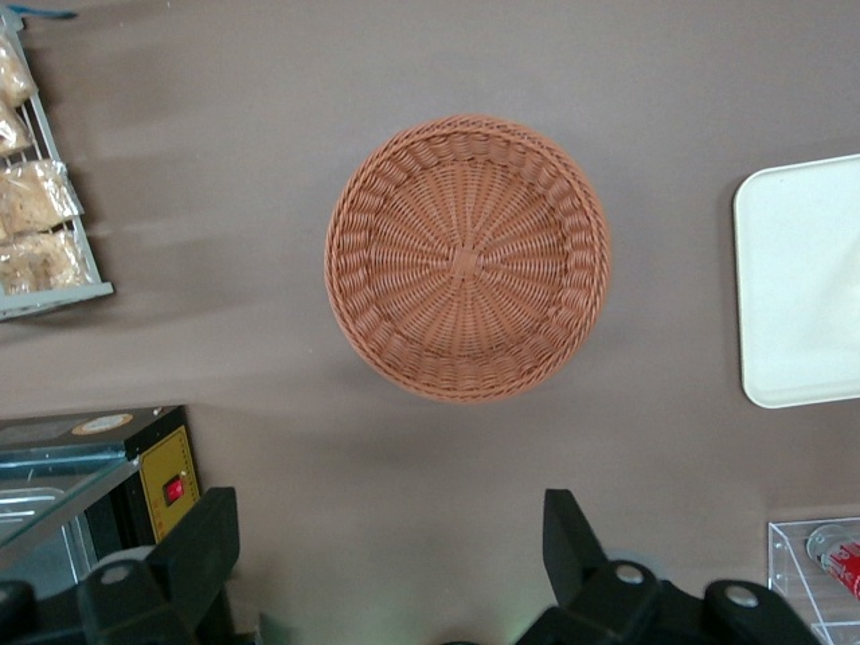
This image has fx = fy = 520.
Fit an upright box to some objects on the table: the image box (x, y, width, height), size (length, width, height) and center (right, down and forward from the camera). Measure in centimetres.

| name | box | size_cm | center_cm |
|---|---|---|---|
| round wicker basket | [325, 116, 285, 286] | [28.4, 28.0, 5.9] | [3.8, -6.3, 56.1] |

